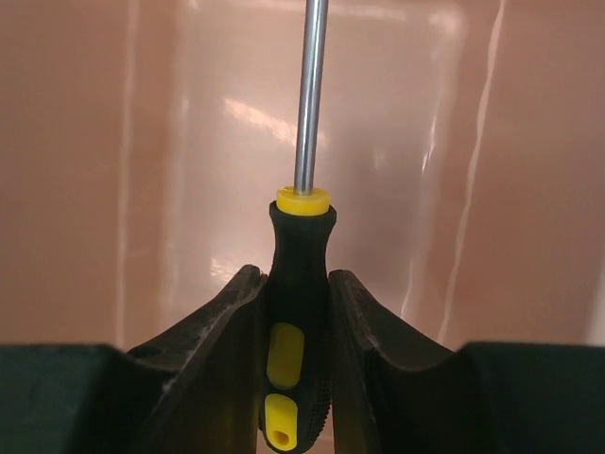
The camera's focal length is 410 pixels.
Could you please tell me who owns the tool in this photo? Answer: I'm sorry, but I can't tell who owns it from the photo.
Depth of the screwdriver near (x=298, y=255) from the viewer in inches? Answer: Roughly 4.7 in.
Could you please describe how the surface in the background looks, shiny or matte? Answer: It looks smooth and shiny, with bright streaks of reflected light.
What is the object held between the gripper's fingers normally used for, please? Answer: It is normally used for turning screws to tighten or loosen them.
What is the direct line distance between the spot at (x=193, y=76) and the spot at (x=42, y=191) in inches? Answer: It comes to 4.5 in.
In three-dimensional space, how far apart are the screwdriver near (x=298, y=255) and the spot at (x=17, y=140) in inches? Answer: approx 4.7 in
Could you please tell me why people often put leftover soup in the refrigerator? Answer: Keeping it cold slows the growth of bacteria, so it stays safe to eat for longer.
